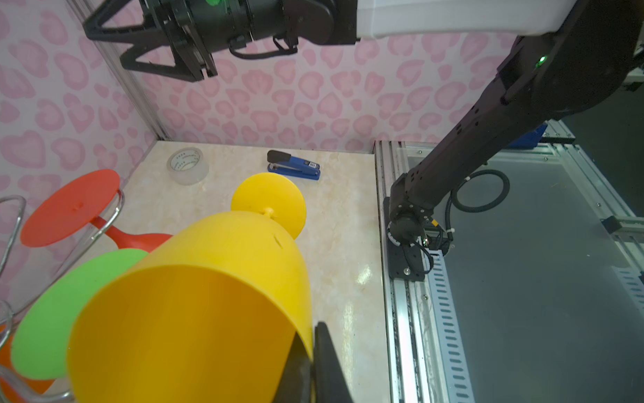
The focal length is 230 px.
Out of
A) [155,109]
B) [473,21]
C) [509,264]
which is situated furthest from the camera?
[155,109]

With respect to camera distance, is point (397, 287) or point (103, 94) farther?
point (103, 94)

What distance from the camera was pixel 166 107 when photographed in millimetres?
723

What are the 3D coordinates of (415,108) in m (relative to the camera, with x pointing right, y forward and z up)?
(0.256, 0.663, 0.241)

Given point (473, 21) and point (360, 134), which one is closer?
point (473, 21)

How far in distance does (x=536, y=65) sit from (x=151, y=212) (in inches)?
29.52

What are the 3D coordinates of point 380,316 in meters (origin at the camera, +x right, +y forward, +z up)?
(0.111, 0.455, -0.207)

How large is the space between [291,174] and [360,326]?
38.9 cm

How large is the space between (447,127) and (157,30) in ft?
2.33

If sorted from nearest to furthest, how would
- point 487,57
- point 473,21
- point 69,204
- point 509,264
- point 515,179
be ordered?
point 69,204
point 473,21
point 509,264
point 487,57
point 515,179

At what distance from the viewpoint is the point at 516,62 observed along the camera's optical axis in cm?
25.9

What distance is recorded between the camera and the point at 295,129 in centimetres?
75.1

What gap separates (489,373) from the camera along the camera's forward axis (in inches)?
16.06

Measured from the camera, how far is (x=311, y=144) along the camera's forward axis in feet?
2.57

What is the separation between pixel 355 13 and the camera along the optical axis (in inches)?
8.95

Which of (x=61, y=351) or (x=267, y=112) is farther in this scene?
(x=267, y=112)

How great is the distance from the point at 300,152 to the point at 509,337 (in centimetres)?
61.4

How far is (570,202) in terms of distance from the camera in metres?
0.61

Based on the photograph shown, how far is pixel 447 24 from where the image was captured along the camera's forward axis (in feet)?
0.73

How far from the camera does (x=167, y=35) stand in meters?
0.23

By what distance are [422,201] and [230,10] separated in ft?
1.19

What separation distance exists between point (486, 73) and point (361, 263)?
20.55 inches

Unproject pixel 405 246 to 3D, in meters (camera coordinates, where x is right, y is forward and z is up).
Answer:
(0.180, 0.516, -0.092)
